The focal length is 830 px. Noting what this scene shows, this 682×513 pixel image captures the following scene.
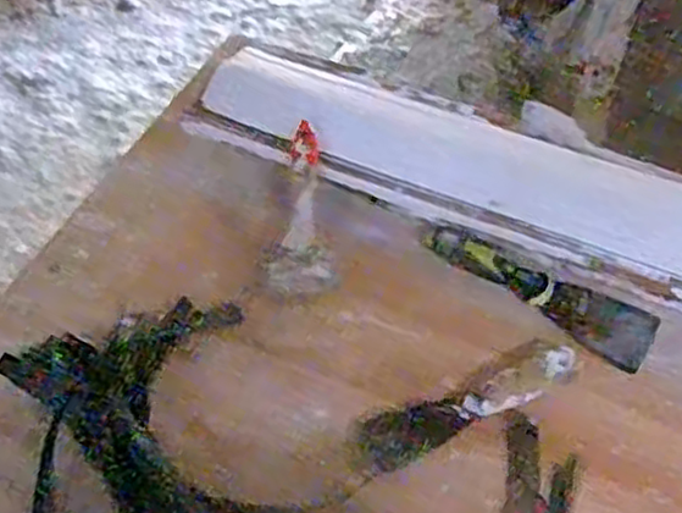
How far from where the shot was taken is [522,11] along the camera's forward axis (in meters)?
2.103

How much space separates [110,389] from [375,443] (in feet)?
0.657

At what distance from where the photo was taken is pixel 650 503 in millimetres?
578

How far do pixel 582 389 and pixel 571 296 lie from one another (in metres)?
0.081

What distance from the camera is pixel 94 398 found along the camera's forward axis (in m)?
0.624

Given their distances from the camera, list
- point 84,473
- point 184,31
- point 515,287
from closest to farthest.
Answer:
1. point 84,473
2. point 515,287
3. point 184,31

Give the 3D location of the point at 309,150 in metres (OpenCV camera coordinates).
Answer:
(-0.027, -0.090, 0.710)

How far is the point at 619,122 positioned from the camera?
5.208 feet

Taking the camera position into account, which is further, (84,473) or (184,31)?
(184,31)

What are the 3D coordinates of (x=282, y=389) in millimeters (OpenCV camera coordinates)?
(-44, 100, 635)

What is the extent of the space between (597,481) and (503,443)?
7.0 cm

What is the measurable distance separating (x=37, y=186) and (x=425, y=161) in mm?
1445

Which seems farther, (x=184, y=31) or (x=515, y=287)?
(x=184, y=31)

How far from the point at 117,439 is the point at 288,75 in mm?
351

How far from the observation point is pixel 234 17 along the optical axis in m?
2.228

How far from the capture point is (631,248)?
650mm

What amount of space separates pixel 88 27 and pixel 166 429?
1783 millimetres

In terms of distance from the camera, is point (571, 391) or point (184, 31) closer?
point (571, 391)

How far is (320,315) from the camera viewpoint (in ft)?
2.158

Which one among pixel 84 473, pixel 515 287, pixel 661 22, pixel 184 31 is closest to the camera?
pixel 84 473

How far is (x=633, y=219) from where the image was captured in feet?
2.153

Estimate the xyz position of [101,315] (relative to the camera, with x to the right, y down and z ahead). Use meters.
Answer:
(-0.201, 0.050, 0.709)

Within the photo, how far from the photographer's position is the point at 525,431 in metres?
0.612
